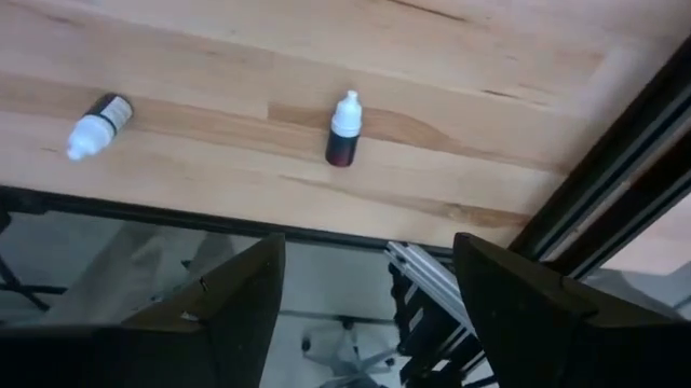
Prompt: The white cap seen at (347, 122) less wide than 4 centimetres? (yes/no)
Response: yes

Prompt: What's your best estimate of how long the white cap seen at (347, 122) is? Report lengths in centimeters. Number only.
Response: 2.2

